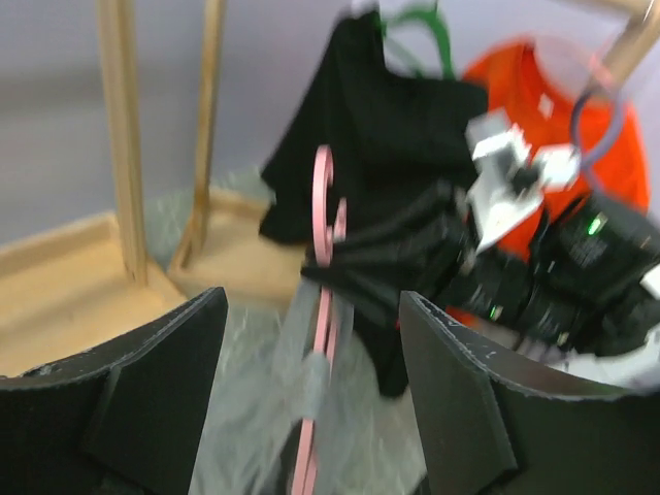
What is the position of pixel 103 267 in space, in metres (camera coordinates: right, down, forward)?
(-0.378, 0.029, 0.672)

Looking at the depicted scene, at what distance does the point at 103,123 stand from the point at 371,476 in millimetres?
690

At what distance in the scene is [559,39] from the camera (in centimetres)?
60.7

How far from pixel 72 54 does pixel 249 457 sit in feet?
2.014

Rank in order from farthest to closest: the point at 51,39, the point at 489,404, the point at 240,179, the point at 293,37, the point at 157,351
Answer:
the point at 240,179 → the point at 293,37 → the point at 51,39 → the point at 157,351 → the point at 489,404

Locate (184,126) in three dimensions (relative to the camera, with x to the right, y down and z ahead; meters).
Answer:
(-0.280, -0.240, 0.780)

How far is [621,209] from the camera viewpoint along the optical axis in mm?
257

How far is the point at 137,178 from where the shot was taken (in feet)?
1.701

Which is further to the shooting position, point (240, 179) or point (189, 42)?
point (240, 179)

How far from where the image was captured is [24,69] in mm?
536

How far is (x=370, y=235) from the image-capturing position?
1.004 ft

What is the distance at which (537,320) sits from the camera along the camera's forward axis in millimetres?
287

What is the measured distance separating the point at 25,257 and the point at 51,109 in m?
0.229

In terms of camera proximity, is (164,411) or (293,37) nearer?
(164,411)

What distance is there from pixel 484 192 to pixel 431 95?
30.2 centimetres

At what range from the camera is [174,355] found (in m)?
0.098

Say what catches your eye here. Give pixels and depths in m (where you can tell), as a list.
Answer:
- hanger [324, 309]
- grey strap [315, 376]: 0.271 m

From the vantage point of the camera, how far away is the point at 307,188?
804 millimetres
